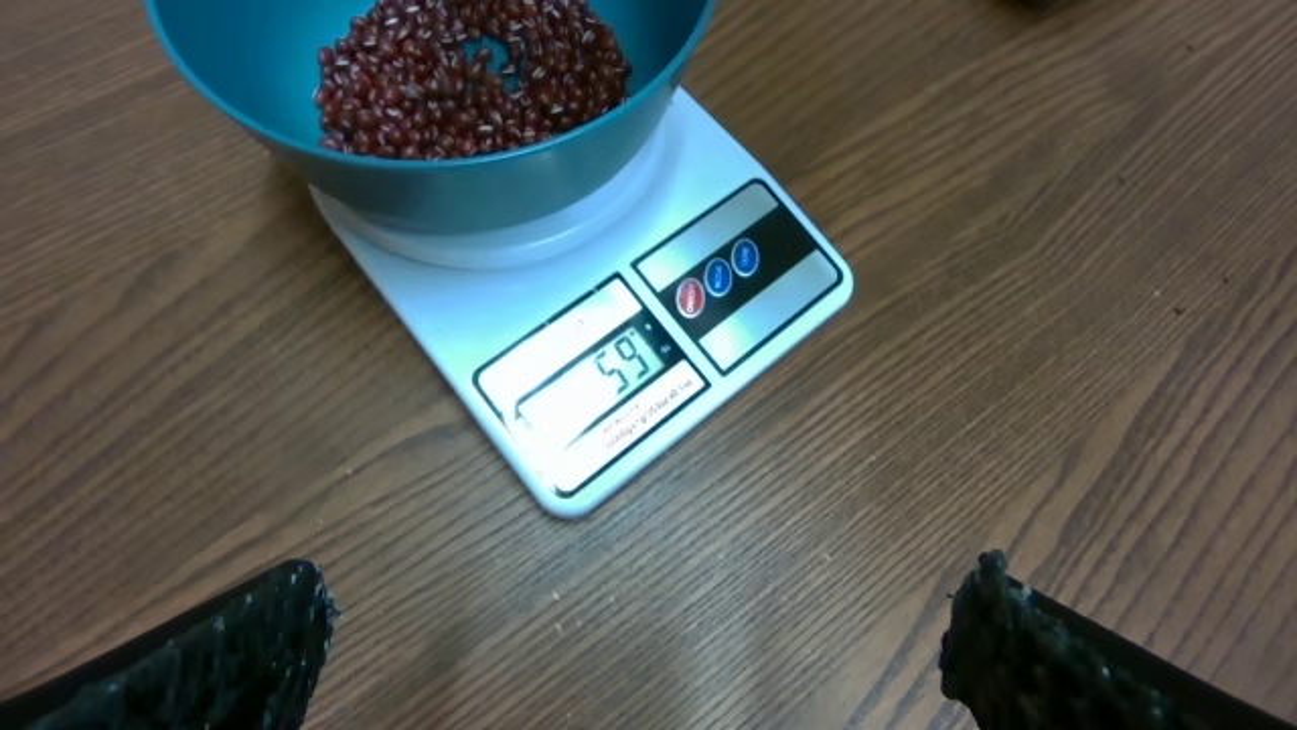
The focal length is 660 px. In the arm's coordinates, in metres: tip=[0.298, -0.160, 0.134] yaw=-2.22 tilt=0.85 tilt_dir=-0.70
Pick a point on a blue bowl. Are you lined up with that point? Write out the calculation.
Blue bowl: at (240, 43)
Spot straight below the gripper: (623, 620)
Gap right in the image ≈ -0.130 m
Gap up in the image ≈ 0.170 m
Image right, in the arm's axes = (cos(yaw), sin(yaw)) = (cos(-2.22), sin(-2.22)) = (-0.605, -0.797)
Image up, in the arm's axes = (-sin(yaw), cos(yaw)) = (0.797, -0.605)
Move = gap right · image right + gap up · image up = -0.130 · (-0.605, -0.797) + 0.170 · (0.797, -0.605) = (0.214, 0.001) m
Target = tip + move = (0.298, -0.160) + (0.214, 0.001) = (0.512, -0.159) m
Length of the move = √(0.214² + 0.001²) = 0.214 m
Lined up (within 0.02 m)? 0.214 ≥ 0.02, so no
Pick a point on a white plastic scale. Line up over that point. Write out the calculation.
White plastic scale: at (596, 317)
Spot straight below the gripper: (623, 620)
Gap right in the image ≈ -0.012 m
Gap up in the image ≈ 0.104 m
Image right, in the arm's axes = (cos(yaw), sin(yaw)) = (cos(-2.22), sin(-2.22)) = (-0.605, -0.797)
Image up, in the arm's axes = (-sin(yaw), cos(yaw)) = (0.797, -0.605)
Move = gap right · image right + gap up · image up = -0.012 · (-0.605, -0.797) + 0.104 · (0.797, -0.605) = (0.090, -0.053) m
Target = tip + move = (0.298, -0.160) + (0.090, -0.053) = (0.388, -0.213) m
Length of the move = √(0.090² + (-0.053)²) = 0.104 m
Lined up before moving (within 0.02 m)? 0.104 ≥ 0.02, so no
